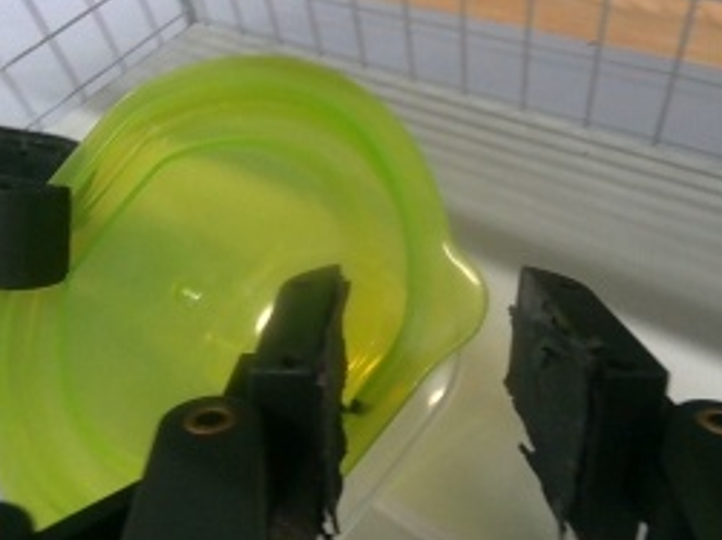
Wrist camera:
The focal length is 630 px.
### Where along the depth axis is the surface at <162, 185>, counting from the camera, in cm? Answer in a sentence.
Looking through the camera, the surface at <162, 185> is about 14.8 cm away.

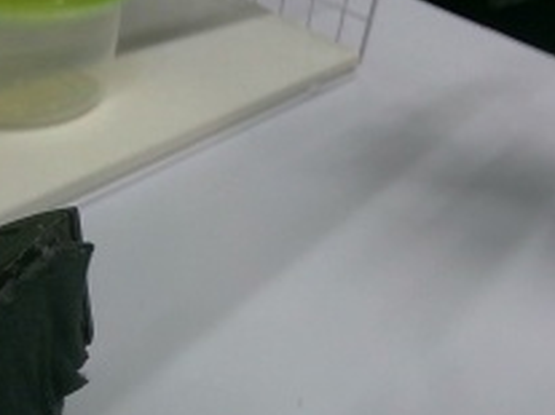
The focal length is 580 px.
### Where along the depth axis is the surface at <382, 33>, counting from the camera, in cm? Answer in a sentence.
Looking through the camera, the surface at <382, 33> is about 47.9 cm away.

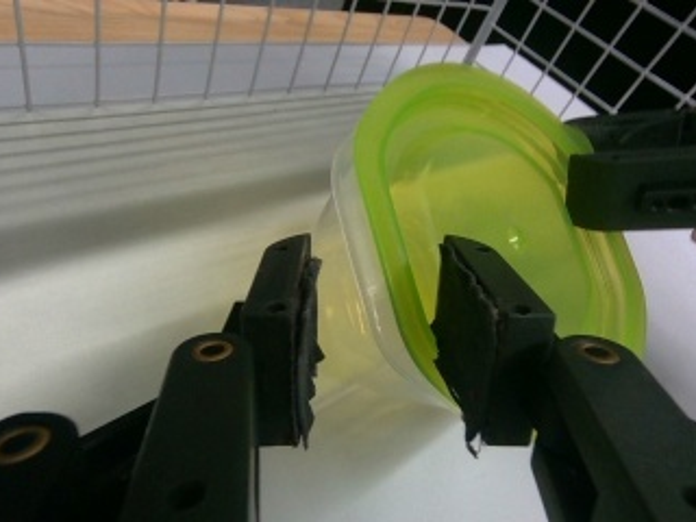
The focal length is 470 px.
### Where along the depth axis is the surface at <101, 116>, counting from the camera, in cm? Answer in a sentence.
Looking through the camera, the surface at <101, 116> is about 19.6 cm away.

